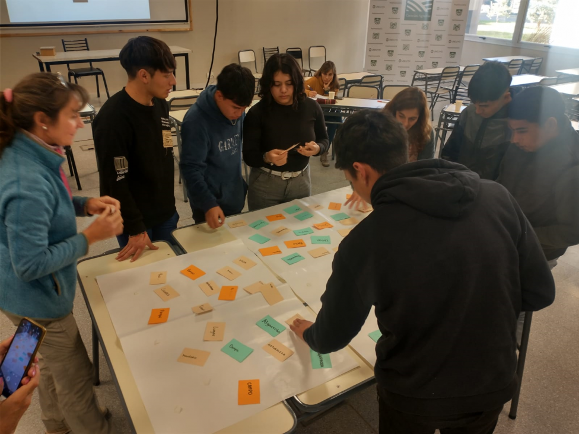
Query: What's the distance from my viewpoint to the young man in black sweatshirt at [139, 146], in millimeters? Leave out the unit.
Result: 2302
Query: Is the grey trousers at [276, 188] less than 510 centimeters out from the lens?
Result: Yep
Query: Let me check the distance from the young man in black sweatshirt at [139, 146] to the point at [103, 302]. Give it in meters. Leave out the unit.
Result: 0.696
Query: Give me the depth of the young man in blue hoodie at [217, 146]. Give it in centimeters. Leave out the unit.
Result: 255.5
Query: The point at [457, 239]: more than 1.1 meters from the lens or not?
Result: Yep
